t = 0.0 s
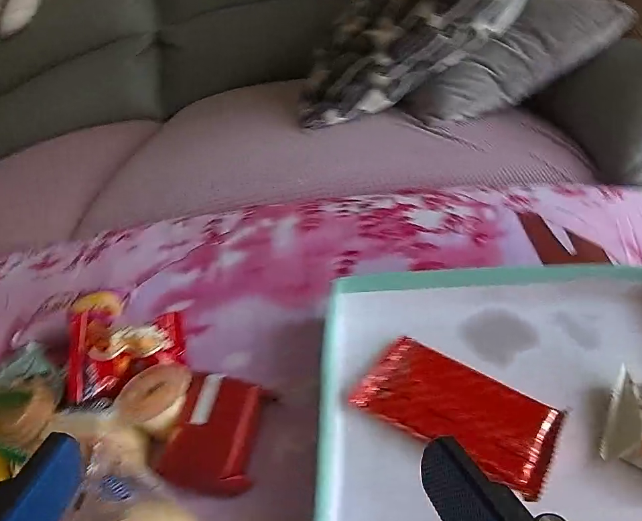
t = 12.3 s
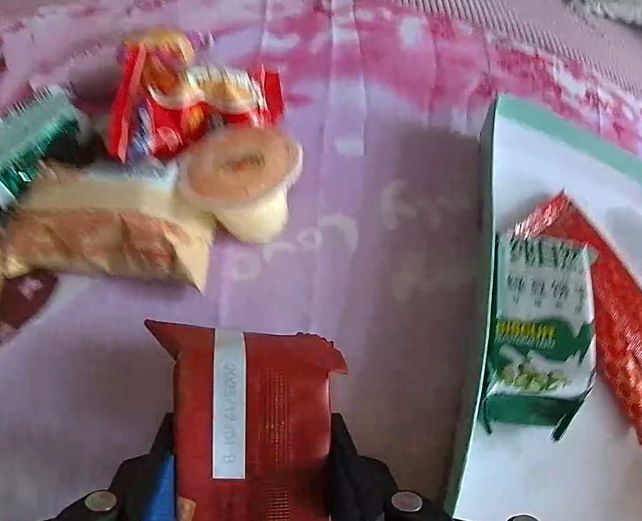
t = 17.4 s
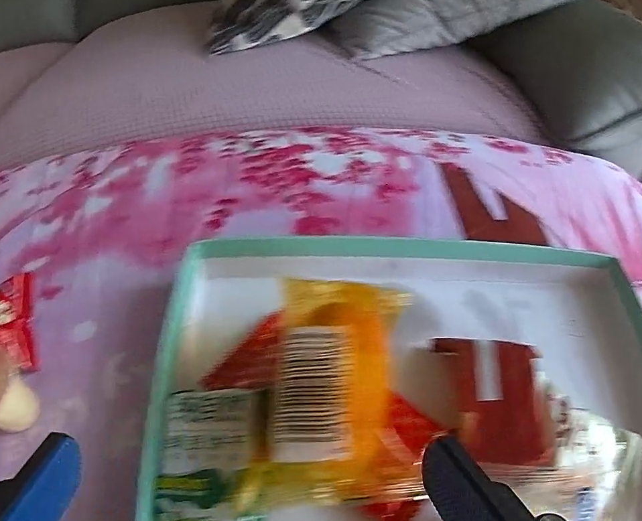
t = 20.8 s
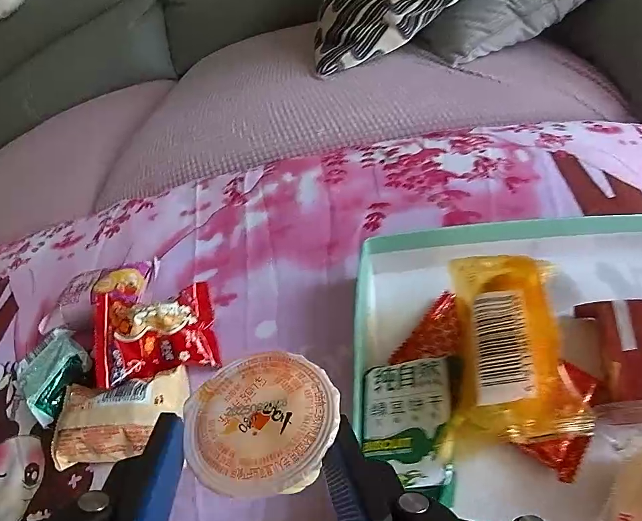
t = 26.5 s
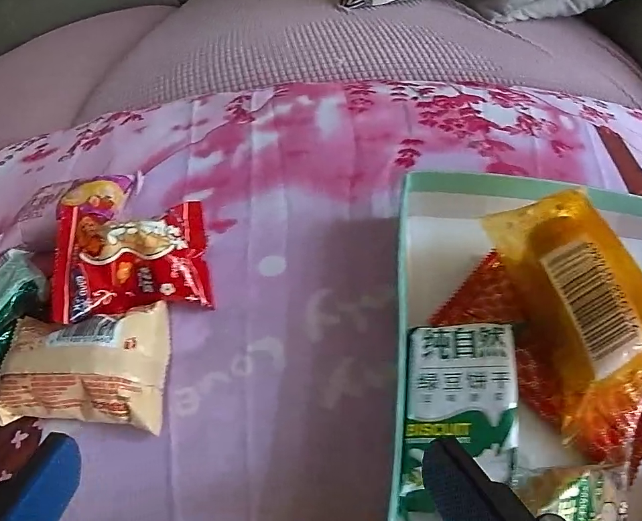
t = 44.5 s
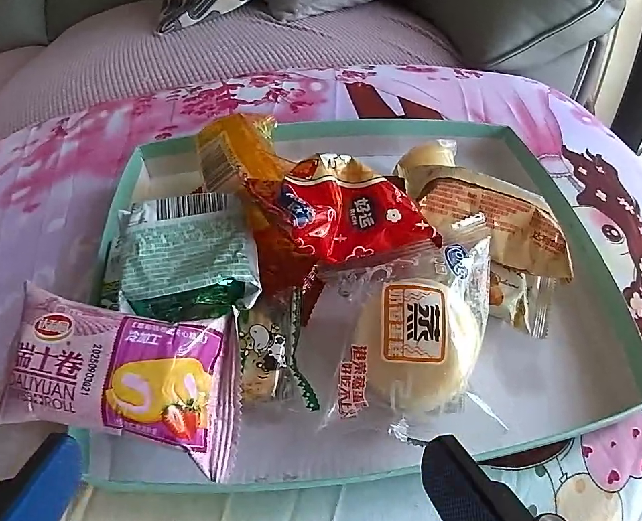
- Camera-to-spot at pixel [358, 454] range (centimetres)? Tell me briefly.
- About 16.4 cm.
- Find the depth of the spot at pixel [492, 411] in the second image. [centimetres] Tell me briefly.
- 12.3 cm.
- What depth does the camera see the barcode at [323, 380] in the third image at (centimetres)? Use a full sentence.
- The barcode at [323, 380] in the third image sits about 13.3 cm away.
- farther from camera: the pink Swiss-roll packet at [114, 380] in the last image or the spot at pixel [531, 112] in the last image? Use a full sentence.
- The spot at pixel [531, 112] in the last image is farther.
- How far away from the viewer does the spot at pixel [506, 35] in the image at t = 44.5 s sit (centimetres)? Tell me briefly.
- 43.3 cm or so.
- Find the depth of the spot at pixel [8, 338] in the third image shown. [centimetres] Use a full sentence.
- The camera is 17.4 cm from the spot at pixel [8, 338] in the third image shown.
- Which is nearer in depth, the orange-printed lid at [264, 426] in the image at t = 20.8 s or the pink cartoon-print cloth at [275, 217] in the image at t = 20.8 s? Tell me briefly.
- Pretty sure it's the orange-printed lid.
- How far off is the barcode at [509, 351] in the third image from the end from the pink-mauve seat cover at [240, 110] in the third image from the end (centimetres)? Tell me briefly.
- 43.7 cm
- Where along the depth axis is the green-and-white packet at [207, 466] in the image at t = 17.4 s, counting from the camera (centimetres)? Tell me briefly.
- I'd say 13.7 cm.
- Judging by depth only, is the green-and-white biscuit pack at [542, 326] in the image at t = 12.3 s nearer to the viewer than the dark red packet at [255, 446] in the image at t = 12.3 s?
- no
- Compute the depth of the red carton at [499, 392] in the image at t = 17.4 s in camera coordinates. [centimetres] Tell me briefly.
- About 16.9 cm.
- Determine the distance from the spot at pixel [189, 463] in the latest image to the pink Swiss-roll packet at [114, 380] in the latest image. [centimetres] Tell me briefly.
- About 6.3 cm apart.
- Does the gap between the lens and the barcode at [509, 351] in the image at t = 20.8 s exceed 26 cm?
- no
